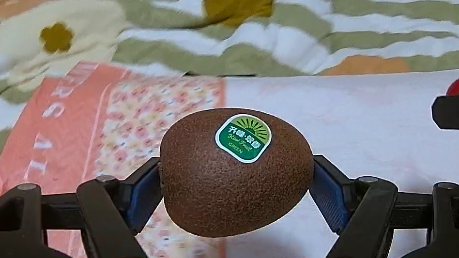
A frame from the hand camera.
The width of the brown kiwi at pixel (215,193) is 57 mm.
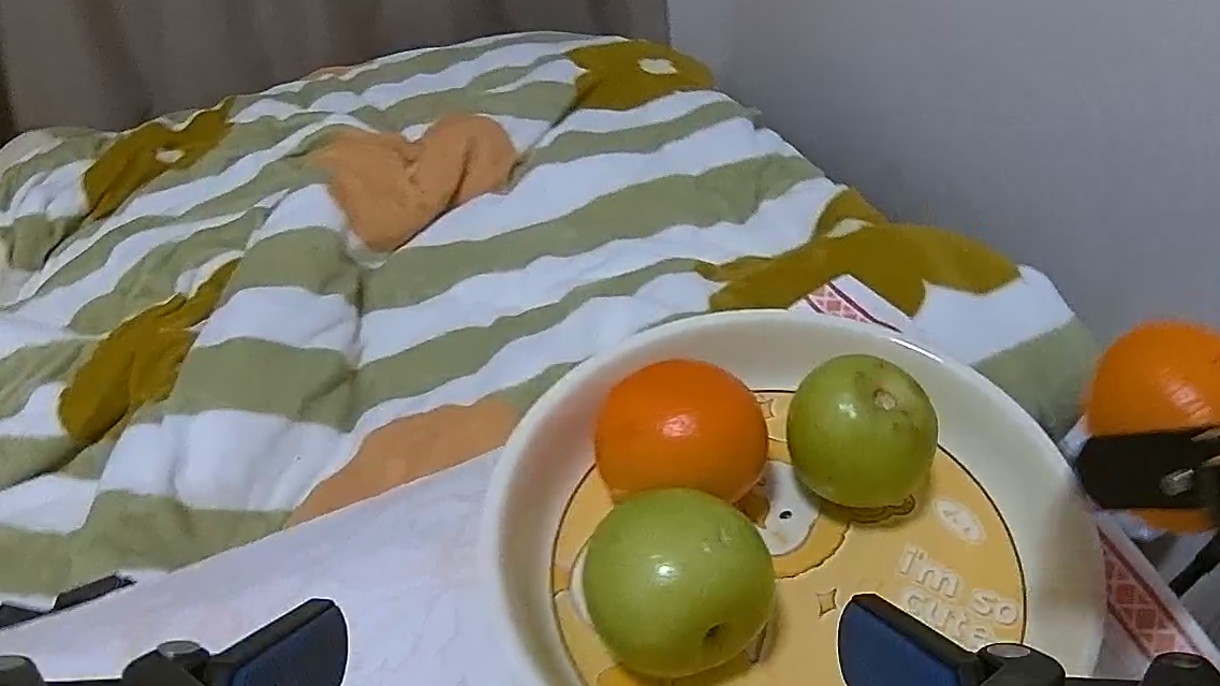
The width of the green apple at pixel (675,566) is 51 mm.
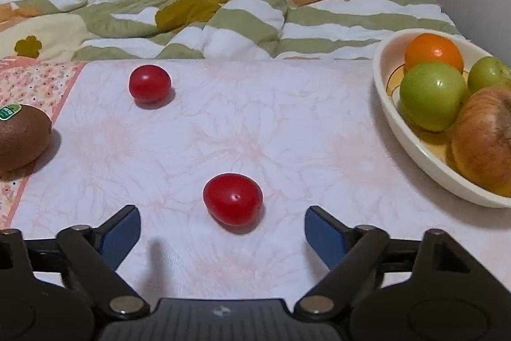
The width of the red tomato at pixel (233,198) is 34 mm.
